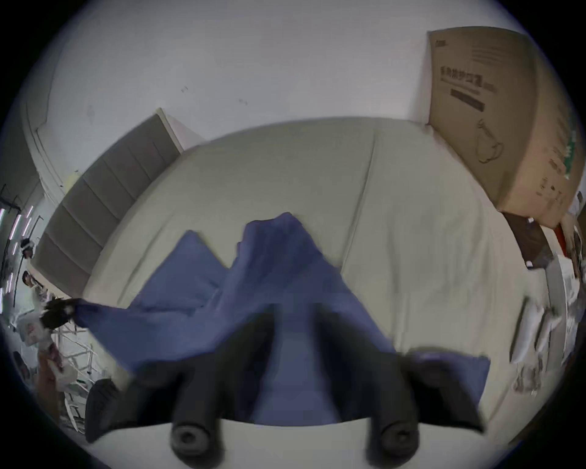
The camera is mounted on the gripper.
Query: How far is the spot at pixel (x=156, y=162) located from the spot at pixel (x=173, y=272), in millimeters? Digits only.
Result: 921
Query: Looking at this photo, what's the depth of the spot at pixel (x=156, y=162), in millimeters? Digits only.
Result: 786
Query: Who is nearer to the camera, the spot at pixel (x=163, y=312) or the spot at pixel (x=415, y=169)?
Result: spot at pixel (x=163, y=312)
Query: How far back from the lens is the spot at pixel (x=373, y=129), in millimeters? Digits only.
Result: 525
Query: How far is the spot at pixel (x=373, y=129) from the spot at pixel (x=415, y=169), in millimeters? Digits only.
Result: 293
